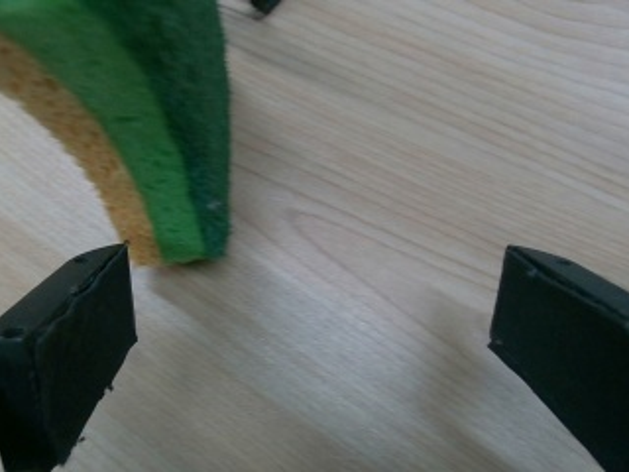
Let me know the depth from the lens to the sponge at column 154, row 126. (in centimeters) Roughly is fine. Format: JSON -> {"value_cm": 6}
